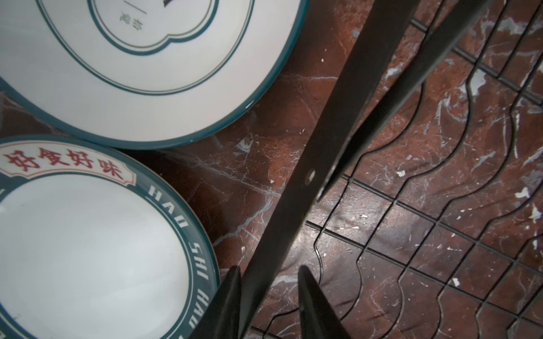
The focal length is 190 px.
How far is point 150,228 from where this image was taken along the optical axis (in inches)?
5.61

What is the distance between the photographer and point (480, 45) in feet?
0.44

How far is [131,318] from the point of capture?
0.514 ft

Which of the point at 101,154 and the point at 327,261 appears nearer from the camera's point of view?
the point at 101,154

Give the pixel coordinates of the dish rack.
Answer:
(293, 205)

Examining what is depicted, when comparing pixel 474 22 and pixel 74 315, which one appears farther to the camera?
pixel 74 315

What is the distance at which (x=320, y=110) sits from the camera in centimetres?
13.8

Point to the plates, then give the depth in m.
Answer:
[88,249], 0.144 m

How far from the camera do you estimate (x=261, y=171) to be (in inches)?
5.69

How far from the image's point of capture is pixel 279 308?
16.8 centimetres

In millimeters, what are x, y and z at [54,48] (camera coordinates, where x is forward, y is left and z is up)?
(117, 133, 70)

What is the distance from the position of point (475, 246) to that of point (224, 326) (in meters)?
0.22

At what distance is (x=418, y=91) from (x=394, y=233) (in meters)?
0.10

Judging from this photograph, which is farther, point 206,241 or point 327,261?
point 327,261

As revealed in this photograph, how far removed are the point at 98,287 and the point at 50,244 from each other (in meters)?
0.04

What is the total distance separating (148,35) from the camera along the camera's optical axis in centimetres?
11.9

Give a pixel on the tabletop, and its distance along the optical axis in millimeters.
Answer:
(235, 181), 145 millimeters

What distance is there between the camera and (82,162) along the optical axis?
0.399 ft

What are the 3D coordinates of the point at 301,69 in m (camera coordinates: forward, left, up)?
(0.132, -0.021, 0.064)

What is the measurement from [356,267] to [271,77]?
158 mm
